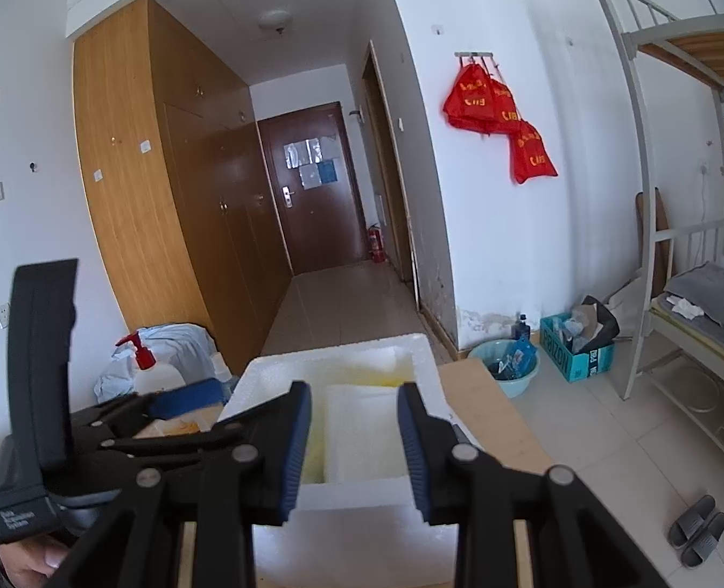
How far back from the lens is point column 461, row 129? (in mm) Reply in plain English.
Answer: The camera sees point column 461, row 129 at a depth of 1306 millimetres.
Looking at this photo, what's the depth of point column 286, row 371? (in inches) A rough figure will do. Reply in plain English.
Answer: The distance between the lens and point column 286, row 371 is 12 inches.
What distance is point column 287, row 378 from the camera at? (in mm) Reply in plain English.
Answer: Point column 287, row 378 sits 303 millimetres from the camera.
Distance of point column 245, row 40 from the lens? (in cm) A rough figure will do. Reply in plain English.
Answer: Relative to the camera, point column 245, row 40 sits at a depth of 209 centimetres.
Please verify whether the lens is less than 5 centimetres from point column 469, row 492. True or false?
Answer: false
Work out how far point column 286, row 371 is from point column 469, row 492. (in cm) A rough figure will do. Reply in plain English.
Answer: The direct distance between point column 286, row 371 and point column 469, row 492 works out to 26 centimetres.
